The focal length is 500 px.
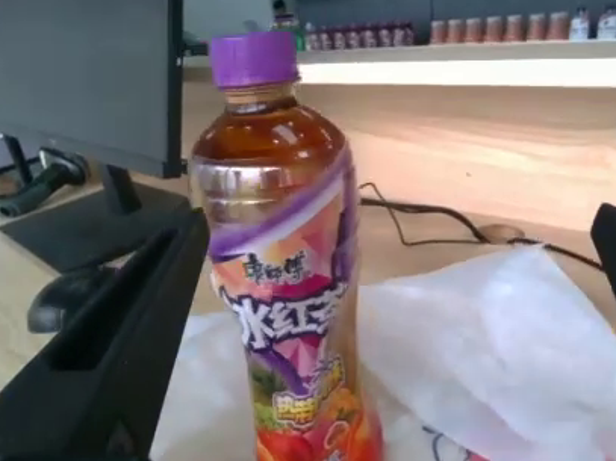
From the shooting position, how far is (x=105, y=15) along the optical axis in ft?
1.62

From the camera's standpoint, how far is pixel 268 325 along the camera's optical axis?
195mm

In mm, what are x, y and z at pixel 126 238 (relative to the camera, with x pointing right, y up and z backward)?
(-205, -10, -590)

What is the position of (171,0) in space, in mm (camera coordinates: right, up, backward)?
(-108, 185, -418)

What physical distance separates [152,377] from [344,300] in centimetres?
11.8

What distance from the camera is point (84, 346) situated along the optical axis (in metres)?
0.09

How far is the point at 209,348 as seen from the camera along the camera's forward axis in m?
0.26

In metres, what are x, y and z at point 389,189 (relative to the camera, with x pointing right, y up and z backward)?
(0.101, 0.049, -0.602)

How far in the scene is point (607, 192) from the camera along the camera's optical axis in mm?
440

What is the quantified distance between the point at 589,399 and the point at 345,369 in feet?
0.40

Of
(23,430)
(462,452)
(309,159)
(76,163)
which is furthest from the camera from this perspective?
(76,163)

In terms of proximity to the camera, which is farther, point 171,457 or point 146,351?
point 171,457

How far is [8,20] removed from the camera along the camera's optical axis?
682 millimetres

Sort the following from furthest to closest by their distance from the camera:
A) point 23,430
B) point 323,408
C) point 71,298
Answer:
1. point 71,298
2. point 323,408
3. point 23,430

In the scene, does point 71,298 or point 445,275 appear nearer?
point 445,275

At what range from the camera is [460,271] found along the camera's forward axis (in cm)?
29.8

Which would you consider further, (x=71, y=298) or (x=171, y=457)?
(x=71, y=298)

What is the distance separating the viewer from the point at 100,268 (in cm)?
50.2

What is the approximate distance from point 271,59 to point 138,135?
1.084 feet

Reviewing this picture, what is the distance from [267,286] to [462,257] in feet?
1.07

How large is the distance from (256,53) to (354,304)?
109 mm

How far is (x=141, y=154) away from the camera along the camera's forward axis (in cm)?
47.1

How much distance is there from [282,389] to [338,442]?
1.64 inches
